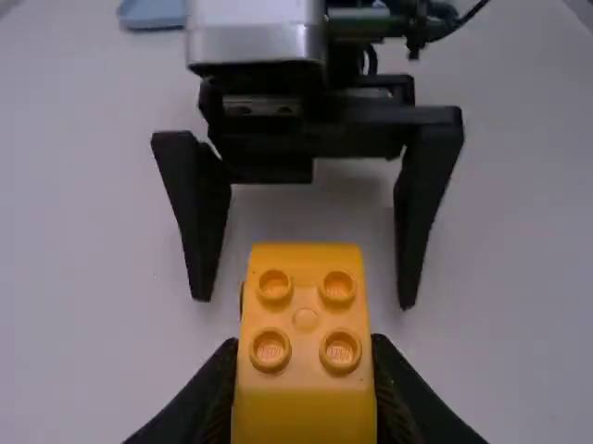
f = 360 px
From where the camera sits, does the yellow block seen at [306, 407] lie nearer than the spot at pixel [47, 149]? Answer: yes
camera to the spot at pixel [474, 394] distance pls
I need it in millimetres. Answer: 163
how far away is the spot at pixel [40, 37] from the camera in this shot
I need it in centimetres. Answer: 41.3
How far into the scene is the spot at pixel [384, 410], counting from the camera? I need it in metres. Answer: 0.075
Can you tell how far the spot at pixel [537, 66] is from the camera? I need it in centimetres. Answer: 31.9
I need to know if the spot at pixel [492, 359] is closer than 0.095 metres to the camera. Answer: no
